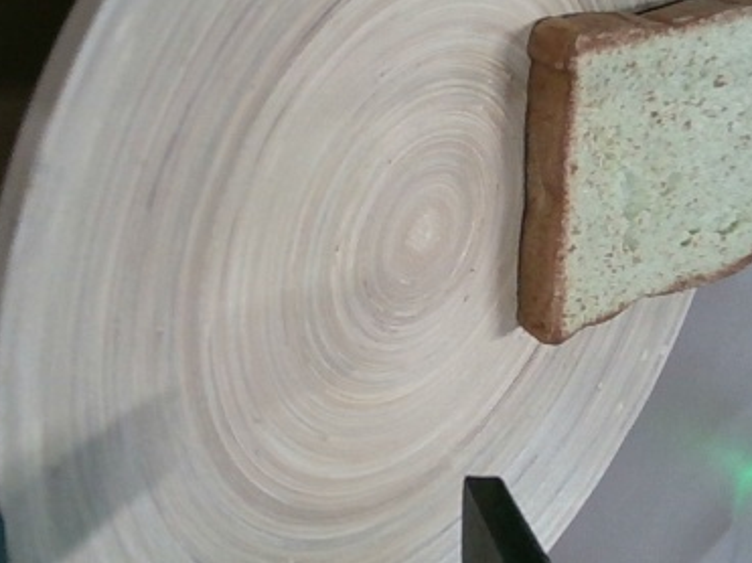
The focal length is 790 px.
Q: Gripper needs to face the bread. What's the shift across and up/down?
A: Right by 14.4 cm and up by 8.0 cm
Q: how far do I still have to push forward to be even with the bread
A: 10.2 cm
